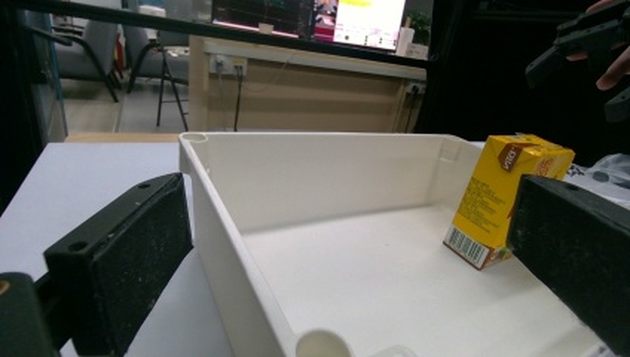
* **closer: pixel (351, 252) or pixel (341, 119):** pixel (351, 252)
* **closer: pixel (372, 92) or pixel (211, 336):** pixel (211, 336)
* **closer: pixel (379, 341) or pixel (167, 145):** pixel (379, 341)
* **viewer distance to pixel (440, 27):** 126.4 cm
